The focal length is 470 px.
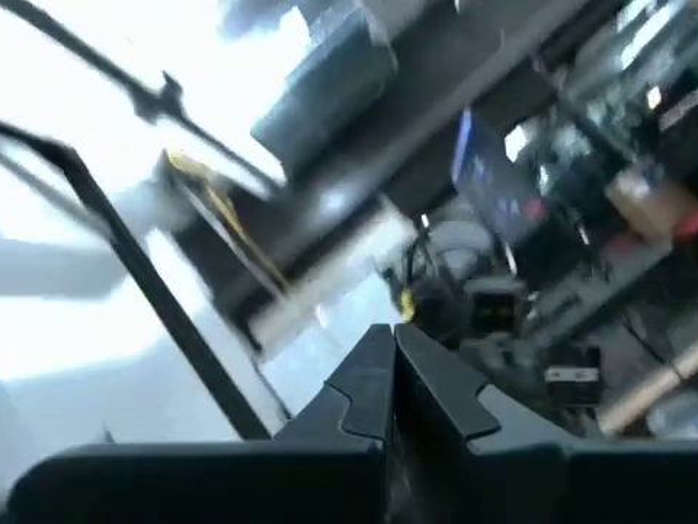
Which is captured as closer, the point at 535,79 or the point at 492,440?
the point at 492,440

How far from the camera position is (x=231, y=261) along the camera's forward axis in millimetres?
3464

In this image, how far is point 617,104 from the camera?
9.177 ft

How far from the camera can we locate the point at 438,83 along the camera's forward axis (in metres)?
3.170

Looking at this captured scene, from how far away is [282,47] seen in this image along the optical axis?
9.008ft

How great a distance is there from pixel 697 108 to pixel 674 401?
1.541 m

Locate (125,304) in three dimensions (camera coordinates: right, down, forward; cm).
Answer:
(-139.7, 26.9, 294.6)

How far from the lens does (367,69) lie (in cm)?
304.2

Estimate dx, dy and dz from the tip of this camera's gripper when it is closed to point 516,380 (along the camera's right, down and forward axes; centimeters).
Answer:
(11.4, 6.9, 24.2)

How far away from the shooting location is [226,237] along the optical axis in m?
3.405

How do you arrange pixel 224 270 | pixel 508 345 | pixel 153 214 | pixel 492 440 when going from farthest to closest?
pixel 224 270 > pixel 153 214 > pixel 508 345 > pixel 492 440

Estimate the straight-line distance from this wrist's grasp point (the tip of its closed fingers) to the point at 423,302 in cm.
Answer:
38.9

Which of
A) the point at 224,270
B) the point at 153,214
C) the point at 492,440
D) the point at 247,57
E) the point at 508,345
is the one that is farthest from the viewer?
the point at 224,270

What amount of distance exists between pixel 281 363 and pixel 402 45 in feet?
7.936

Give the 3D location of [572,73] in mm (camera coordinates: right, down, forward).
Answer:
(1404, -1186, 2961)

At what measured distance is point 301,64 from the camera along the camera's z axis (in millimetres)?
2891

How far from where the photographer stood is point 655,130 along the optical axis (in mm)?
1717

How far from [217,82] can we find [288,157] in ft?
2.421

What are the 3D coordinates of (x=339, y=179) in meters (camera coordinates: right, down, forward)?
(-0.068, -0.574, 3.320)

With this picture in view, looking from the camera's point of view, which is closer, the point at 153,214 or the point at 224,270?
the point at 153,214

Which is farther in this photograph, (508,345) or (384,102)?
(384,102)

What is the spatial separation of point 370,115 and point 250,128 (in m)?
0.825

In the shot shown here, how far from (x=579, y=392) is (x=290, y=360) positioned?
10.723ft

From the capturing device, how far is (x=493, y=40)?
308.8cm

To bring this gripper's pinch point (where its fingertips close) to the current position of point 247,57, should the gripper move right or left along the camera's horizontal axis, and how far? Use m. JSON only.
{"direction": "left", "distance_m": 0.585}

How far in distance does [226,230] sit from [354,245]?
0.930 m

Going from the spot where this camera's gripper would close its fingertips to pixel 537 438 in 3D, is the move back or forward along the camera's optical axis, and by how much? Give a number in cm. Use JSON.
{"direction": "back", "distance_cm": 5.1}
